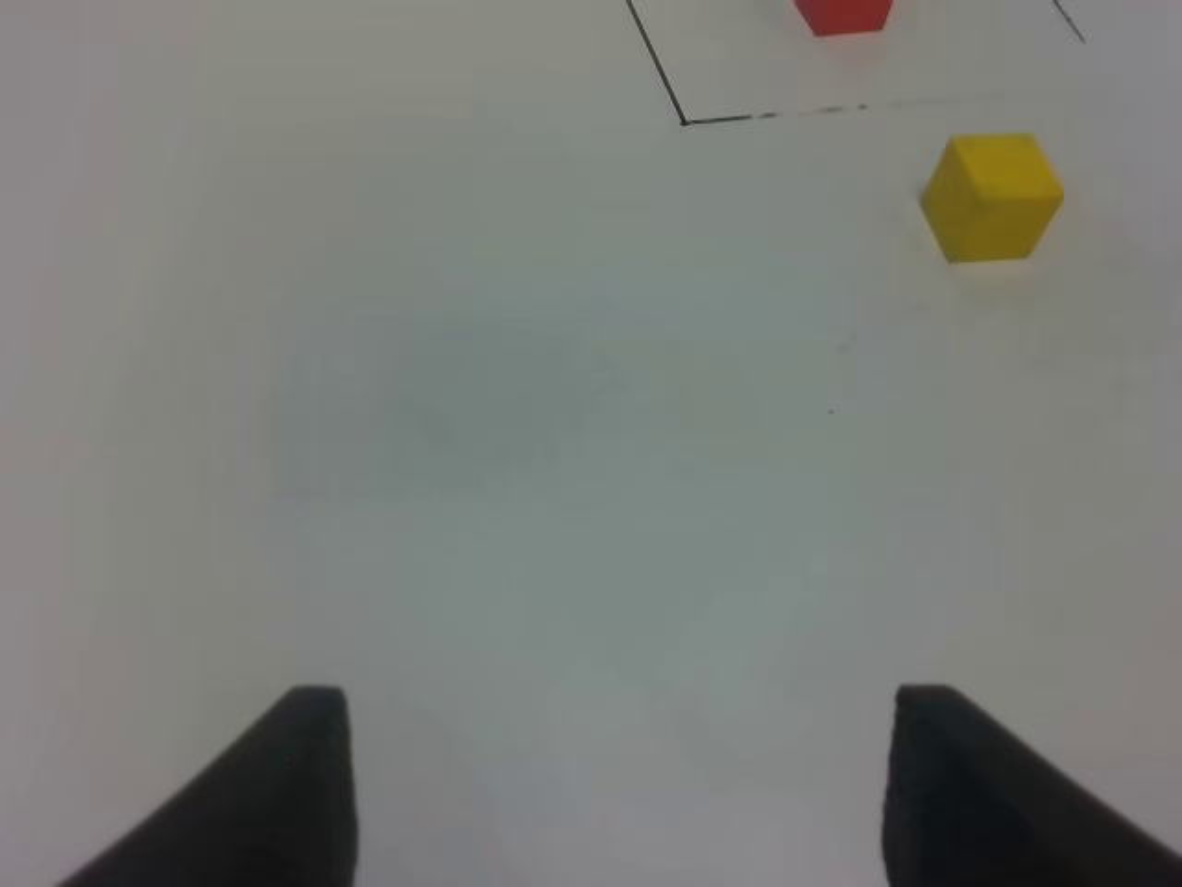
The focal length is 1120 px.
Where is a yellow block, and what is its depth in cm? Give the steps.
Location: (994, 193)
Edge pixels: (922, 198), (1062, 198)
Size in pixels = 1062 − 922 = 140 px
Real size ≈ 5.8 cm
Depth = focal length × real size ÷ size in pixels = 1120 × 5.8 ÷ 140 = 46.4 cm
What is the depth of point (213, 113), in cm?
49.9
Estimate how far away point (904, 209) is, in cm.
50.2
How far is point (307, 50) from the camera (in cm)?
52.9
